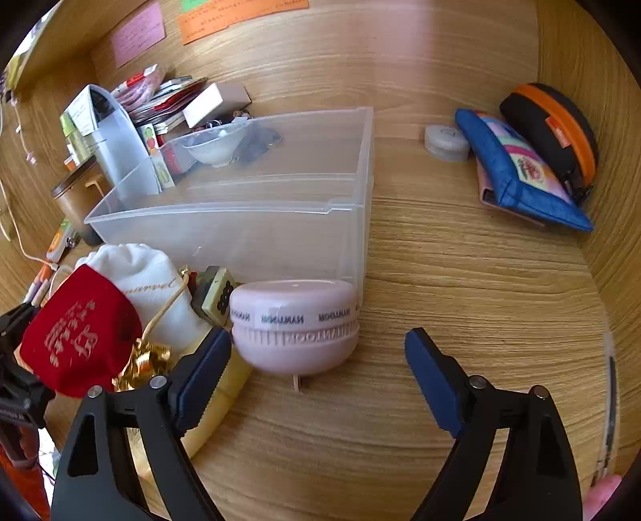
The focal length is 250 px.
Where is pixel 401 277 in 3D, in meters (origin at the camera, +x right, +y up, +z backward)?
(0.058, -0.007, -0.163)

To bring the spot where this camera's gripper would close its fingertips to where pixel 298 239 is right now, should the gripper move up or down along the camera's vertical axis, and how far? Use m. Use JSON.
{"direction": "up", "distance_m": 0.051}

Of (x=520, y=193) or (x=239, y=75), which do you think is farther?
(x=239, y=75)

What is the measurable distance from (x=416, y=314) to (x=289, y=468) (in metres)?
0.116

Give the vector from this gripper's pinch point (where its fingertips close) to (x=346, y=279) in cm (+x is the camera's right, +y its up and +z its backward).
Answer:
(1.7, 2.9, -1.9)

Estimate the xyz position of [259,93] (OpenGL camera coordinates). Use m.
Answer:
(-0.085, 0.258, -0.296)

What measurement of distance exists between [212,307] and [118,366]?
6.6 centimetres

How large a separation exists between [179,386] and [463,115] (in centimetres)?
36.4

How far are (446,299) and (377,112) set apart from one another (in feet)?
0.904

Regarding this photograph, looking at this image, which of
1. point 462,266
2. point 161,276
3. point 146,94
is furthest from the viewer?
point 146,94

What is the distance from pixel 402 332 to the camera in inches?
5.41

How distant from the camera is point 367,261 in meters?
0.175

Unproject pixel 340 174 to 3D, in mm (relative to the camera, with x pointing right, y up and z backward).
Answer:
(26, 99, -254)

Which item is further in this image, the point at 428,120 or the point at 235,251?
the point at 428,120

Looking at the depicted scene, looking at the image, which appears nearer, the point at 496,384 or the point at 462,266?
the point at 496,384

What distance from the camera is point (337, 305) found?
3.87 inches

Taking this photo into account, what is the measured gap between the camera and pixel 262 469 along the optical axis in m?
0.094

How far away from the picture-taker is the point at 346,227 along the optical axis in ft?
0.370

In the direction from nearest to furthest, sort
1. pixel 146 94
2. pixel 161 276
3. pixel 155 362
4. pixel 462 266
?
pixel 155 362, pixel 161 276, pixel 462 266, pixel 146 94

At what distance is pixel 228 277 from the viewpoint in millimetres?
152

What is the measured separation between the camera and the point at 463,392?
0.062 meters

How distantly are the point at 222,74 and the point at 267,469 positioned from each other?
1.490ft

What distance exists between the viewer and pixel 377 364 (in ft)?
0.418

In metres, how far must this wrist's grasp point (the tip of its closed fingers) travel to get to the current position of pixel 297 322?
0.040

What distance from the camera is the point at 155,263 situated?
145 mm

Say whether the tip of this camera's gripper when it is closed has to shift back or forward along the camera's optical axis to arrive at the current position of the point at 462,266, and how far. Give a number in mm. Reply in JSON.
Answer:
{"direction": "forward", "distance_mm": 32}

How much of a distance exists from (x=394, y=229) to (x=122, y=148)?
0.398 m
